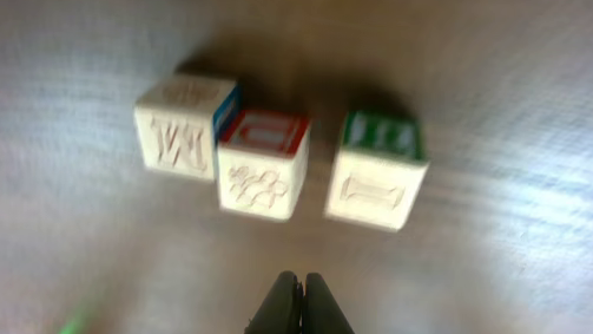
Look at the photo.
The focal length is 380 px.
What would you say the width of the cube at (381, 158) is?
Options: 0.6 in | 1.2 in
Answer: 1.2 in
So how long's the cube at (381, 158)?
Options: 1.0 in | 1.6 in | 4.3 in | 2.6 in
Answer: 1.6 in
